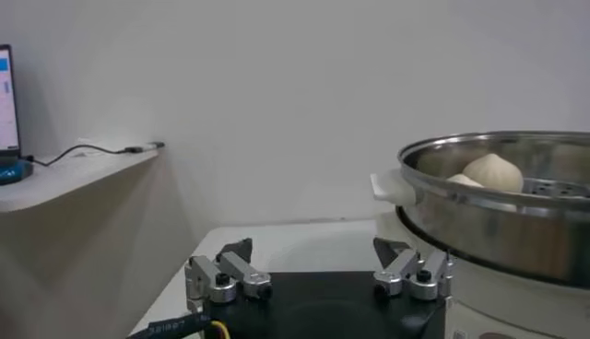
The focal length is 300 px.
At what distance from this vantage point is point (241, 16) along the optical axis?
0.620 metres

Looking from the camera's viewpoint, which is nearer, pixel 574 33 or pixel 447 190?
pixel 447 190

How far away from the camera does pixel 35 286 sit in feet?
2.704

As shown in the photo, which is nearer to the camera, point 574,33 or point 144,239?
point 574,33

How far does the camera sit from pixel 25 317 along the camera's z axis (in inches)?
33.63

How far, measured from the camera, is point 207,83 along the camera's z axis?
66.1 centimetres

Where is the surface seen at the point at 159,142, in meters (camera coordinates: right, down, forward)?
(-0.324, -0.070, 0.703)

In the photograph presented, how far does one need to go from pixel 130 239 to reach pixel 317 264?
20.22 inches

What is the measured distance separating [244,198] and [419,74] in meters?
0.472

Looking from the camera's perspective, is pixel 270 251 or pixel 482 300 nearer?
pixel 482 300

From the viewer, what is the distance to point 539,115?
0.619 m

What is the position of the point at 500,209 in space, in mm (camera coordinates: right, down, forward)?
(166, 31, 247)

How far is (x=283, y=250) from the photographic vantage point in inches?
24.12

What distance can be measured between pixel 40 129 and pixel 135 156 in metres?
0.304

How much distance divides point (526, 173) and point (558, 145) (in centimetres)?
5.3

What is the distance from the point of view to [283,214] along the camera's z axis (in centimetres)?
72.6

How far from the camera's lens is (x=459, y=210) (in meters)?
0.275

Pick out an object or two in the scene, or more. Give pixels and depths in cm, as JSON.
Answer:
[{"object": "steamer", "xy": [498, 199], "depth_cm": 24.6}, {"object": "baozi", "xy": [493, 169], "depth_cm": 40.9}]
